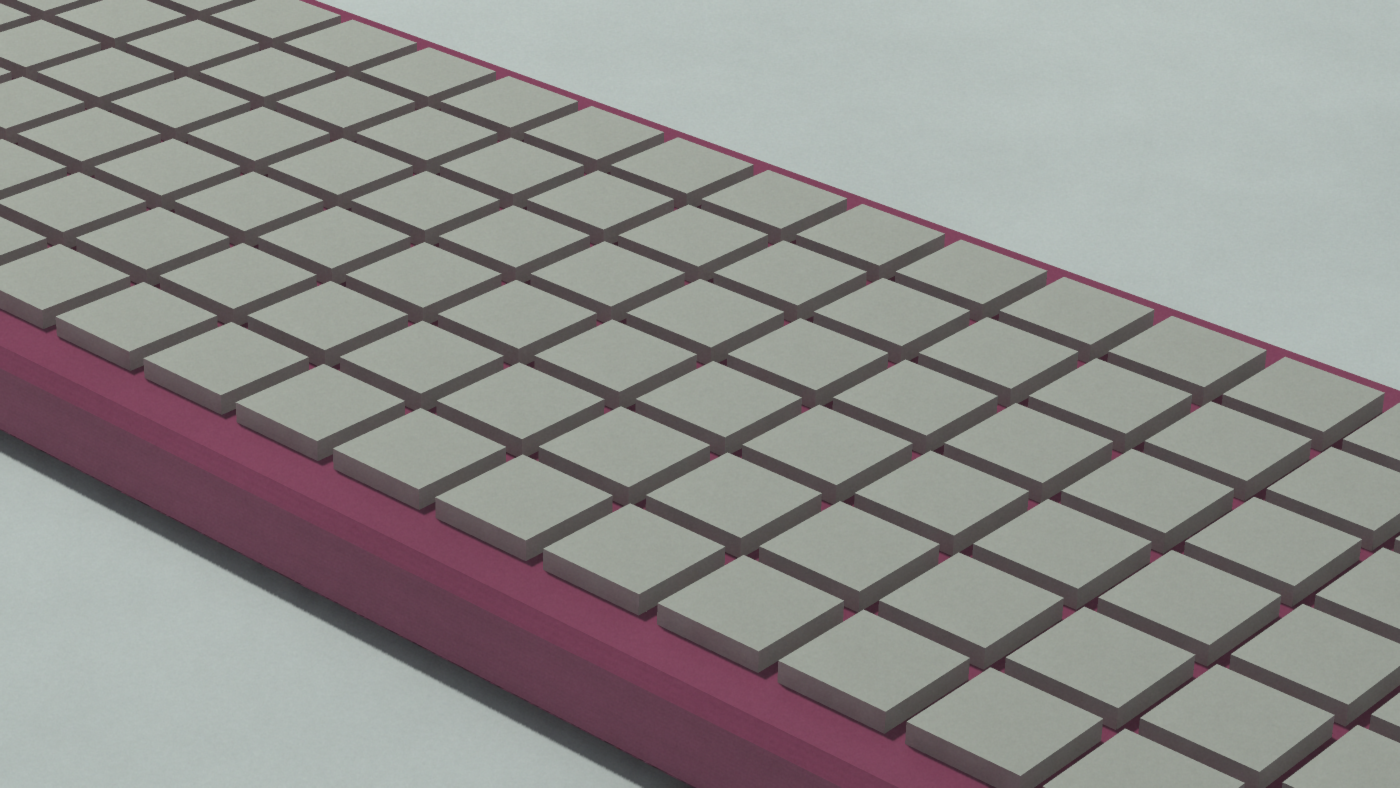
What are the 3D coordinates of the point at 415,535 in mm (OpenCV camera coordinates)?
(-36, 18, 405)

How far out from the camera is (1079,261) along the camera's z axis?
51.8 cm

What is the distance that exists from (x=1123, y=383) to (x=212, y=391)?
12.5cm

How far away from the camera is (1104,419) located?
432 mm

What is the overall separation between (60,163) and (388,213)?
5.8 centimetres

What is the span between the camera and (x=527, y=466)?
416 mm

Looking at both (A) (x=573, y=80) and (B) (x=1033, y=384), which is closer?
(B) (x=1033, y=384)

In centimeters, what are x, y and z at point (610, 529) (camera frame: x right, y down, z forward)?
(-1.1, 1.7, 40.2)

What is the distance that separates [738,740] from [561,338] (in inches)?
3.89

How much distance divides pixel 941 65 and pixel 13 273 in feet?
0.65

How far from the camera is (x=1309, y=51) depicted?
60.6cm

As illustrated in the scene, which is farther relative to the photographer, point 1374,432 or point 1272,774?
point 1374,432

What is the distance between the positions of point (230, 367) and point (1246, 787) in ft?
0.51

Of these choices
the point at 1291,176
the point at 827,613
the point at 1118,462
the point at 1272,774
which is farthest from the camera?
the point at 1291,176

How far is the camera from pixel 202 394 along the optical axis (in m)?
0.43

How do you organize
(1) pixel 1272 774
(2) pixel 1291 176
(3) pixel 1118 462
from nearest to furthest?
(1) pixel 1272 774 → (3) pixel 1118 462 → (2) pixel 1291 176

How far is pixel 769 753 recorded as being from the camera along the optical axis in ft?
1.20

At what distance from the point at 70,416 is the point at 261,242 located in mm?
50

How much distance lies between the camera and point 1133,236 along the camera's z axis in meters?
0.53

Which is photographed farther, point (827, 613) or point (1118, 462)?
point (1118, 462)

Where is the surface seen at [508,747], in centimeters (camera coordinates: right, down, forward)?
(-2.3, 4.3, 38.8)

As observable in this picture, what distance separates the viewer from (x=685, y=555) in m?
0.40

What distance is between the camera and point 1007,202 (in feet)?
1.77
